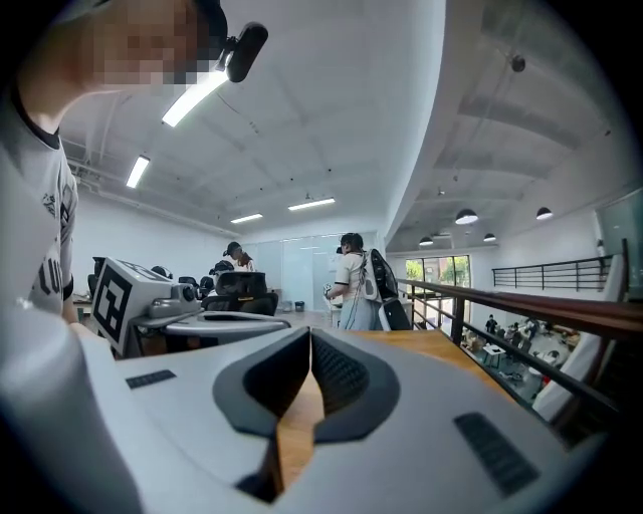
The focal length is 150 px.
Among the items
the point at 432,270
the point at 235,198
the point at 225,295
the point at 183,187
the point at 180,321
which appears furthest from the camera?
the point at 432,270

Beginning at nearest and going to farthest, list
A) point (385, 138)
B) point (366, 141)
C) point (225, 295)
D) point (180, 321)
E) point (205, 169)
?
point (180, 321)
point (225, 295)
point (385, 138)
point (366, 141)
point (205, 169)

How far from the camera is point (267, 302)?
102.4cm

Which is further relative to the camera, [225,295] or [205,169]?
[205,169]

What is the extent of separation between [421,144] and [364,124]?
1929mm

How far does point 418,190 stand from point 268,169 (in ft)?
10.86

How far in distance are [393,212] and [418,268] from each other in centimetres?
446.5

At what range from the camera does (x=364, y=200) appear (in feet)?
14.02

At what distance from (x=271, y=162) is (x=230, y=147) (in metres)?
0.98

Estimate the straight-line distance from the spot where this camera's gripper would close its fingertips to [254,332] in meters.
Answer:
0.04

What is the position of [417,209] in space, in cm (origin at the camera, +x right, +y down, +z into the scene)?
(353.1, -157.8, 444.8)

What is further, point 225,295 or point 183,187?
point 183,187

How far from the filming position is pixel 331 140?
259.0cm

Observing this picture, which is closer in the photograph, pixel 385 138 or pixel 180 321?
pixel 180 321

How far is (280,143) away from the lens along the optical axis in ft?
8.66

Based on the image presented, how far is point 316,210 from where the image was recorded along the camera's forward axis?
4.79 metres

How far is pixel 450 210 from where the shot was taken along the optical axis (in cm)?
418.5

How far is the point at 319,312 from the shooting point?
4.39 metres

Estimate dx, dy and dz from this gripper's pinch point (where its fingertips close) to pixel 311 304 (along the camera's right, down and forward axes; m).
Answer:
(-0.032, 1.466, 4.484)

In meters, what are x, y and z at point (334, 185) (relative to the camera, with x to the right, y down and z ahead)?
(0.592, -2.009, 4.069)

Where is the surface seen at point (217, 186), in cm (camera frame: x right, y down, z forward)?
(-279.9, -204.4, 380.7)

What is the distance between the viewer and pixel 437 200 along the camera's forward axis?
147.48 inches

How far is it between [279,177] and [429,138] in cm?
362.7

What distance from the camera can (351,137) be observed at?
249.1cm

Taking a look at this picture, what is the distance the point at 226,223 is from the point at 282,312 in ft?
12.43

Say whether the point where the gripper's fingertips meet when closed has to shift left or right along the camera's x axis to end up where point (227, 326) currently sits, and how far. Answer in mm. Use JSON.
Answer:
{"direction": "left", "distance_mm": 62}

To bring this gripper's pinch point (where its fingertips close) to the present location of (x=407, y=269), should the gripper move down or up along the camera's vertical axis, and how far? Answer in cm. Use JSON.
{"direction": "down", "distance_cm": 53.4}
